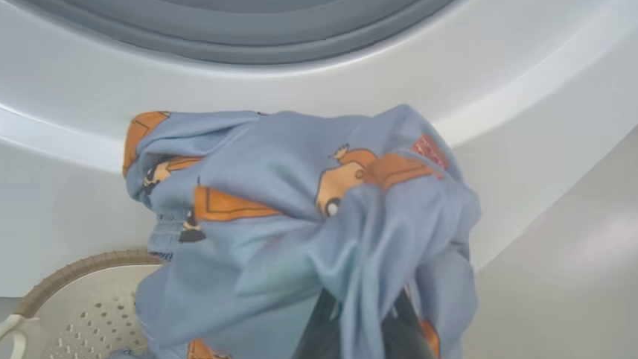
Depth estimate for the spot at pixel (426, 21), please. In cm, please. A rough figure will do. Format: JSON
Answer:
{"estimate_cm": 21}
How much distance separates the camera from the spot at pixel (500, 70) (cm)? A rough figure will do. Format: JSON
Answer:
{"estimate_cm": 22}
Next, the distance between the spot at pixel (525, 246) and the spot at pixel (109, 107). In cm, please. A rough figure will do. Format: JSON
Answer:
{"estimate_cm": 65}
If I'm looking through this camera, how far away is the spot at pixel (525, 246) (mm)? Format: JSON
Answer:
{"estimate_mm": 614}
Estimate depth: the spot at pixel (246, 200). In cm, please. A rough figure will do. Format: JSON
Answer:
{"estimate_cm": 11}
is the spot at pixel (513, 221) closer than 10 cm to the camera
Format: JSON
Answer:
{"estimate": false}
